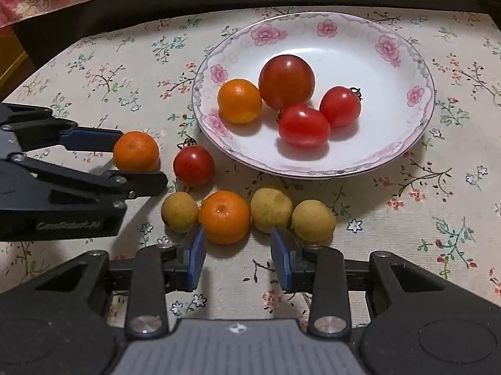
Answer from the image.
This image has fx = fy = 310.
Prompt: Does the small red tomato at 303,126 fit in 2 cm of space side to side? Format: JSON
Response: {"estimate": false}

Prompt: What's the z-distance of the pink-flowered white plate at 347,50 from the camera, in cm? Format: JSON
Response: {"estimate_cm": 25.8}

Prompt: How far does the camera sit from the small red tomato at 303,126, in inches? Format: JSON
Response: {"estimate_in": 7.7}

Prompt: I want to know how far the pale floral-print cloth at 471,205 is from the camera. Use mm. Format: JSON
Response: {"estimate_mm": 165}

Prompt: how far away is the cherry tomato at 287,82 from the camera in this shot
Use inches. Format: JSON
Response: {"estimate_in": 8.3}

